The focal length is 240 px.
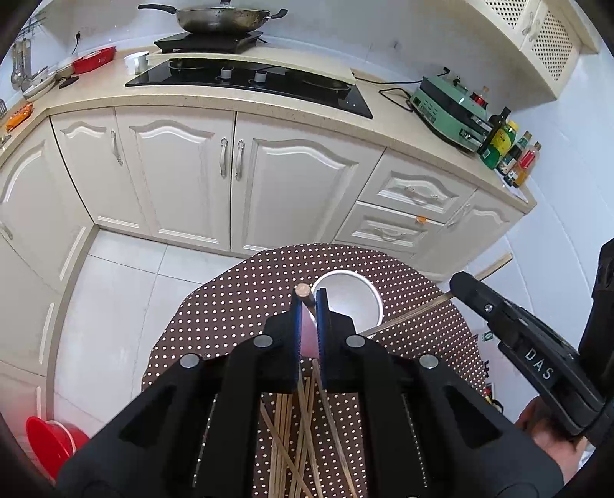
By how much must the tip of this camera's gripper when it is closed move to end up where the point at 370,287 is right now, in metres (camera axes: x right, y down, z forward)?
(0.065, 0.019, 0.108)

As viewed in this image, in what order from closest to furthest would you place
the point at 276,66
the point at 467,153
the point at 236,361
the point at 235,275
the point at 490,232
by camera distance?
the point at 236,361 → the point at 235,275 → the point at 276,66 → the point at 467,153 → the point at 490,232

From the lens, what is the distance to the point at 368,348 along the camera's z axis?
0.233 ft

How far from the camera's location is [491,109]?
0.83m

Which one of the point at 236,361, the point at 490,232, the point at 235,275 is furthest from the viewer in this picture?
the point at 490,232

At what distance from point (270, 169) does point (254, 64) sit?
12.48 inches

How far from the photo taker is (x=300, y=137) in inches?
22.01

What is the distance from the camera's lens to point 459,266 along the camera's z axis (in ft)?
3.54

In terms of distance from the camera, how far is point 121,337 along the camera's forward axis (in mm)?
690

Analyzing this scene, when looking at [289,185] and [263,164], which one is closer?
[263,164]

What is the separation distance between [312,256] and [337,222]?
0.47 metres

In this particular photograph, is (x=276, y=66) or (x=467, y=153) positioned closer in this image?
(x=276, y=66)

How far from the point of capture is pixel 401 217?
31.22 inches

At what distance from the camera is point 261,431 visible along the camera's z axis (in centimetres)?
20.2

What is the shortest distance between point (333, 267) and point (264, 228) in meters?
0.54

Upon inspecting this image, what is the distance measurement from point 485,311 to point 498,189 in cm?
81.4

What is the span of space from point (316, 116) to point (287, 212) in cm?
35.7

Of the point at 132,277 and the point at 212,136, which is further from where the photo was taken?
the point at 132,277

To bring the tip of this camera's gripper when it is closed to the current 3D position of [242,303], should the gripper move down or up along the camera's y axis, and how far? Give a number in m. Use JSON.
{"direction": "down", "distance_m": 0.054}

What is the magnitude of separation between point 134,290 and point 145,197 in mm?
437

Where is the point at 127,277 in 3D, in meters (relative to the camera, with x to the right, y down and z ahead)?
(-0.832, 0.190, 0.846)

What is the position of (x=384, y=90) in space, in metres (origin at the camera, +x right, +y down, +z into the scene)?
(0.319, -0.613, 0.822)

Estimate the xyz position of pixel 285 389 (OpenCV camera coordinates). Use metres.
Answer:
(-0.007, 0.048, 0.063)

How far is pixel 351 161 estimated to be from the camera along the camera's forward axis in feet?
2.01

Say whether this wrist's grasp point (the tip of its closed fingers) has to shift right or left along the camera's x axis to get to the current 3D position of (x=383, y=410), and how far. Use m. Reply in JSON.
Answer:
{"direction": "right", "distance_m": 0.019}

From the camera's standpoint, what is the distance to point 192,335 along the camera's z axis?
0.820 ft

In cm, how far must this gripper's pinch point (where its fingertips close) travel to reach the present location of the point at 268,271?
21.1
